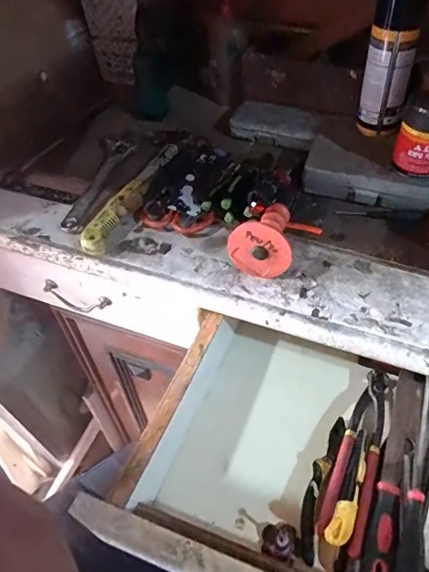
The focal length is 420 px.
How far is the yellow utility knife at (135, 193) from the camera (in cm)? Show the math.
Edge pixels: (169, 144), (86, 253)
Actual size across the line of sight ≈ 19.6 cm
Apparent size = sqrt((169 - 86)^2 + (253 - 144)^2) = 137 px
Distance = focal length * actual size / apparent size = 420 * 19.6 / 137 = 60.1 cm
